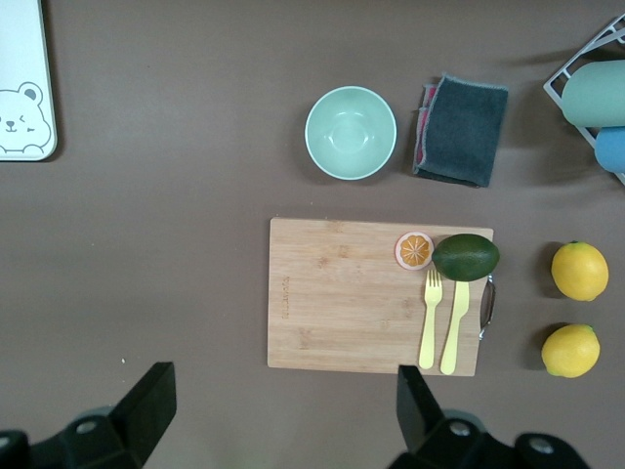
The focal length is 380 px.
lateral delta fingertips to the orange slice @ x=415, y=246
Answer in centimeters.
Right 16.2 centimeters
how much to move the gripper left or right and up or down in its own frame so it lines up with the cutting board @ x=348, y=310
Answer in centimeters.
Right 6.5 centimeters and down 10.1 centimeters
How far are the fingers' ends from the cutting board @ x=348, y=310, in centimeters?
About 42.3 centimeters
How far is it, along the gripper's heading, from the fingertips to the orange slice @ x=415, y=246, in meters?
About 0.392 meters
